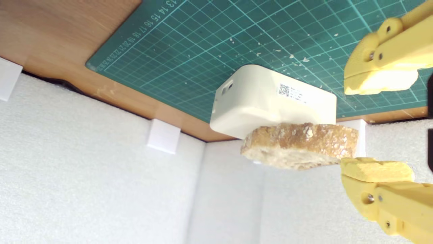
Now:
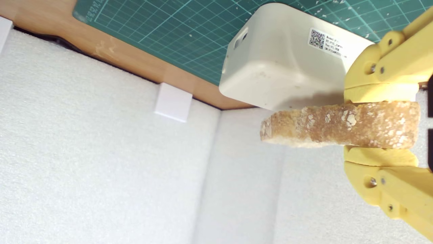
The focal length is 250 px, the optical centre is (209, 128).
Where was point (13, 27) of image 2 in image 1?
[21, 72]
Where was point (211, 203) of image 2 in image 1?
[199, 231]
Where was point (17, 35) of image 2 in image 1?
[26, 78]
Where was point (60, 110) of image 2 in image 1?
[62, 145]
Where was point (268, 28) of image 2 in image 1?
[248, 82]
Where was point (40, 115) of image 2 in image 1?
[43, 150]
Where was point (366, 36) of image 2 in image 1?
[320, 86]
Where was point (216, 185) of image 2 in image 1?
[203, 213]
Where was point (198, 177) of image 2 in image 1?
[186, 206]
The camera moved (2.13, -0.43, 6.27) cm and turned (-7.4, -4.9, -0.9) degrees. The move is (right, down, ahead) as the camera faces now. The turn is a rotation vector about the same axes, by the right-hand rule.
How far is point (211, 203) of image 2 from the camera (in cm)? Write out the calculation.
Same point in image 1: (199, 231)
Lens distortion: small
Corrected for the turn = (199, 231) rotated by (7.4, 4.9, 0.9) degrees = (219, 195)
Shift in x = 219 − 211 = 8 px, too small to triangulate
Depth ≈ 57.3 cm
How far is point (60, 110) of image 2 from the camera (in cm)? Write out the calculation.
Same point in image 1: (62, 145)
Lens distortion: small
Corrected for the turn = (62, 145) rotated by (7.4, 4.9, 0.9) degrees = (89, 111)
Shift in x = 89 − 60 = 29 px
Pixels from centre = 89 − 209 = -120 px
Depth = (focal length × move right − pixels from centre × move ahead) / shift = (250 × 2.13 − (-120) × 6.27) / 29 = (532.5 − (-752.4)) / 29 = 1284.9 / 29 = 44.3 cm
